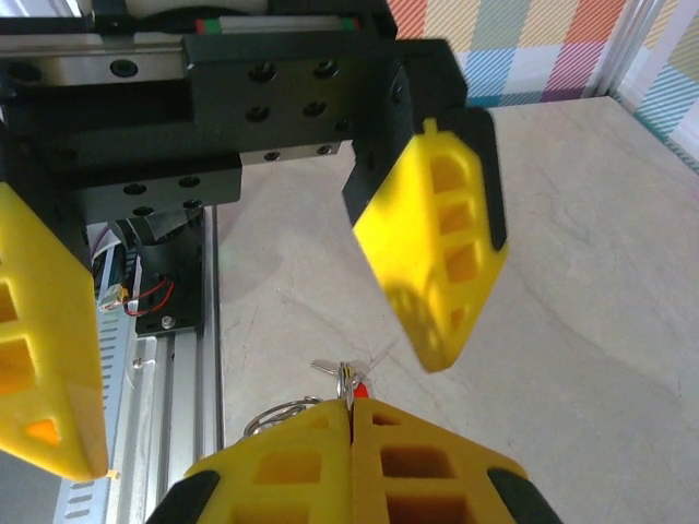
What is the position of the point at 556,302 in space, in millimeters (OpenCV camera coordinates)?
(242, 45, 488)

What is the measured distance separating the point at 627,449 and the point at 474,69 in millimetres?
623

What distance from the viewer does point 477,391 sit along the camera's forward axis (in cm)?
42.1

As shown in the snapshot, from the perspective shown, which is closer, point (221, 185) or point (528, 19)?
point (221, 185)

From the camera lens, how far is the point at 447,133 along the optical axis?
0.367 feet

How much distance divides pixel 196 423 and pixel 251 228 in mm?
250

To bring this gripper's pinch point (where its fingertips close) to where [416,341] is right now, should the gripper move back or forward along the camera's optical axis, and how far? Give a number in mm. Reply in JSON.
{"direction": "forward", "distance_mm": 34}

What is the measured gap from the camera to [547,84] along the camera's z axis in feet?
2.633

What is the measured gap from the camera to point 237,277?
504 millimetres

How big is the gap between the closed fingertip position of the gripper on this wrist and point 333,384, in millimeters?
342

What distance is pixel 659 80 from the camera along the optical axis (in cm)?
71.5

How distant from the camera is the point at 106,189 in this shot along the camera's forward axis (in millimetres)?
120

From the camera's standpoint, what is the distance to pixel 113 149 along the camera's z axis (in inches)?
4.38

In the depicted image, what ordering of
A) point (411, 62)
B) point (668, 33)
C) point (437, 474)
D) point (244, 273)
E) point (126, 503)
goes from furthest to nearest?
point (668, 33)
point (244, 273)
point (126, 503)
point (411, 62)
point (437, 474)

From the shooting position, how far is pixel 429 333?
11.9cm

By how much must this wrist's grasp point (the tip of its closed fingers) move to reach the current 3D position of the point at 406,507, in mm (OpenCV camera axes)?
(7, -1, -34)

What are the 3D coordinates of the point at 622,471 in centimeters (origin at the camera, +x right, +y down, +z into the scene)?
(24.6, 18.4, 37.6)

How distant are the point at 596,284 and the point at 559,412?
179mm

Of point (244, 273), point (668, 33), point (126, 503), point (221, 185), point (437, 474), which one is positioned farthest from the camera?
point (668, 33)

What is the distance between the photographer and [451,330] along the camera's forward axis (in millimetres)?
113

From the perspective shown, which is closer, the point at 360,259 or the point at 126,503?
the point at 126,503

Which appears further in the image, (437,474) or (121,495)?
(121,495)

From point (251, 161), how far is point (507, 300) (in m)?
0.421

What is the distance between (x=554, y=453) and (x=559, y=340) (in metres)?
0.123

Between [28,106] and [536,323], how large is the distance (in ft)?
1.571

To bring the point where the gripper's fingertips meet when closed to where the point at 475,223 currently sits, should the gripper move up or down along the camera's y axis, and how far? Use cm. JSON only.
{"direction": "up", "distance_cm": 4.6}

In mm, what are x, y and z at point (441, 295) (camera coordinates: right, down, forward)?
(25, 8, 111)
